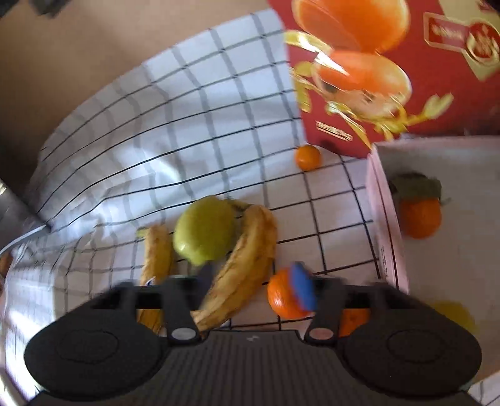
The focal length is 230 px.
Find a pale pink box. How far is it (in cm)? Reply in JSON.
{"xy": [427, 261], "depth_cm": 16.0}
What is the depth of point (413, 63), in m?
0.12
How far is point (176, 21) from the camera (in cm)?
17.5
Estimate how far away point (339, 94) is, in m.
0.18
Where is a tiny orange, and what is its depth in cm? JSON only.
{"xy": [308, 155], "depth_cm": 23.9}
